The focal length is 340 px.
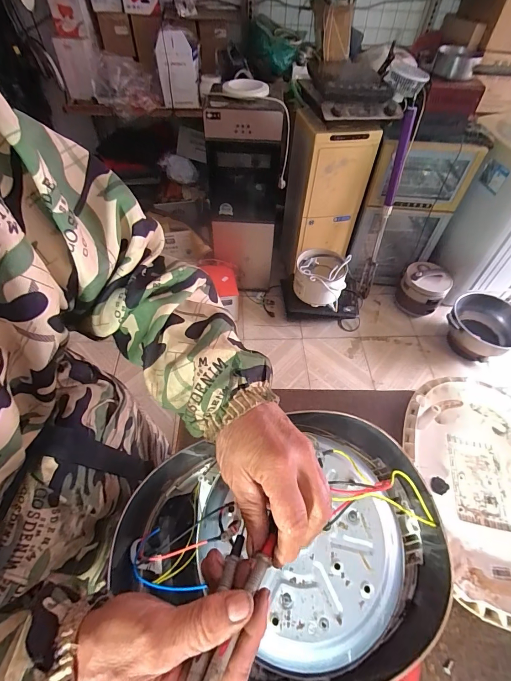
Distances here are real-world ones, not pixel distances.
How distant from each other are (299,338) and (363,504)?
1265mm

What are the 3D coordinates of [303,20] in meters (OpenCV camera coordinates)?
(0.179, -1.183, 1.155)

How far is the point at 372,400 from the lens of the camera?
62.7cm

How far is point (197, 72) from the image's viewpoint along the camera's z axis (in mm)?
1251

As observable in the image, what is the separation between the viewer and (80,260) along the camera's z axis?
0.907 feet

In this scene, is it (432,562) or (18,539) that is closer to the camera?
(18,539)

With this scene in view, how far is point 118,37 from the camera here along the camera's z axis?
128.8 cm

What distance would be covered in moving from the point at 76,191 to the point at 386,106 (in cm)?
114.2

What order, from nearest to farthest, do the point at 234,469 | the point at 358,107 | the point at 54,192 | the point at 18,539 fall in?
the point at 54,192
the point at 234,469
the point at 18,539
the point at 358,107

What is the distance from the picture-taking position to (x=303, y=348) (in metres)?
1.60

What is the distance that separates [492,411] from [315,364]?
956 mm

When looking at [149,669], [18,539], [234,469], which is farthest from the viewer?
[18,539]

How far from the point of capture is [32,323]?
0.26 m

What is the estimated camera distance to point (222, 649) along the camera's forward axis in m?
0.22

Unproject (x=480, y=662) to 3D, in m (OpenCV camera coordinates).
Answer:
(0.287, 0.408, 0.461)

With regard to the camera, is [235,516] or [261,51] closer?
[235,516]

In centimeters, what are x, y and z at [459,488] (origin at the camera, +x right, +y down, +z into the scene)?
(32.6, 23.4, 55.7)

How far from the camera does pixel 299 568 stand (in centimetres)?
35.2

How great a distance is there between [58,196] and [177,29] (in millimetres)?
1391

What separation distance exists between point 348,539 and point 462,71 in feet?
4.40

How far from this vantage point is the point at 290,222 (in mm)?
1701

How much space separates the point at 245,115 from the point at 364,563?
3.869 ft

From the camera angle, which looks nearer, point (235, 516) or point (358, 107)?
point (235, 516)
